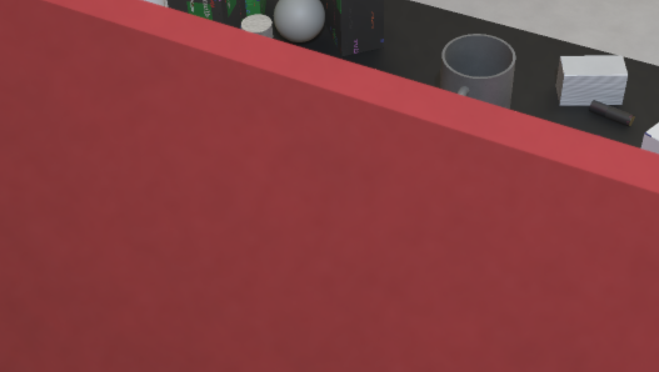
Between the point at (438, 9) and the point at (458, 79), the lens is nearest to the point at (458, 79).
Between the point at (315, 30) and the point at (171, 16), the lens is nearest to the point at (171, 16).
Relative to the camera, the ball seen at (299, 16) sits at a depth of 4.4 ft.
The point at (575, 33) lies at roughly 9.0 ft from the camera.
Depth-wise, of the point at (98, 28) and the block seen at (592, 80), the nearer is the point at (98, 28).
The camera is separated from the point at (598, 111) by 4.1 ft.
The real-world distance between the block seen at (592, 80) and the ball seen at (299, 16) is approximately 1.2 ft.
